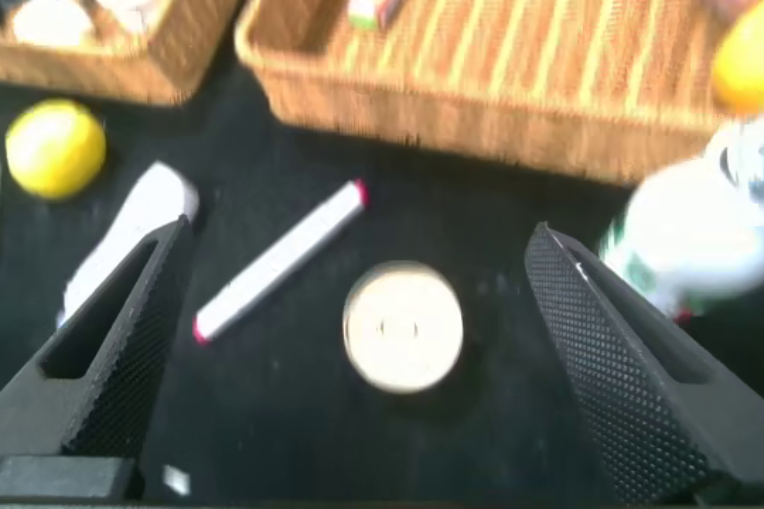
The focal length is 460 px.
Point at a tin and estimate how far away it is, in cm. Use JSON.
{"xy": [402, 325], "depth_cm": 25.8}
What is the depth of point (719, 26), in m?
0.293
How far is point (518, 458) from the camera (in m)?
0.250
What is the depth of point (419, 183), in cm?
31.9
